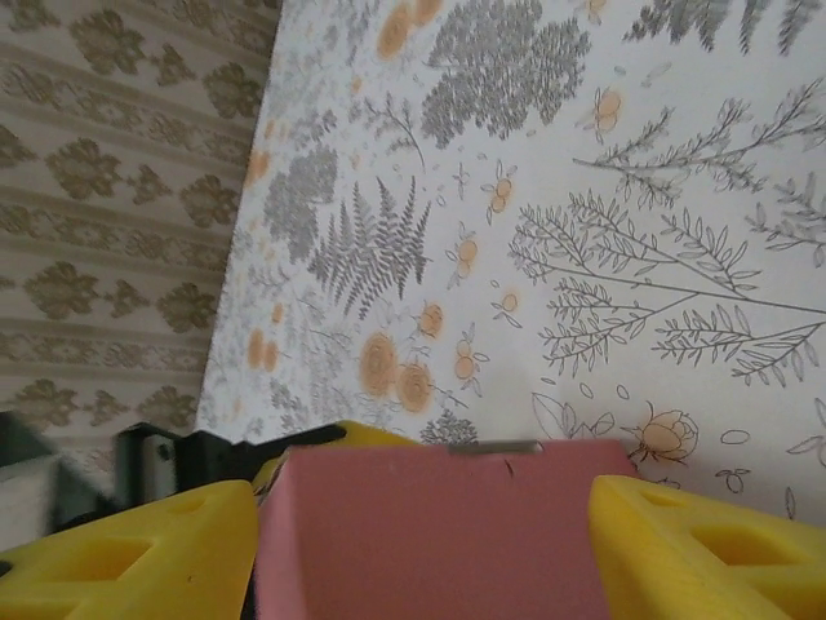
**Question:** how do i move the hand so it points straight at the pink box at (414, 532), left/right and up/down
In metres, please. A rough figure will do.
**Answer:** 0.00 m left, 0.02 m down.

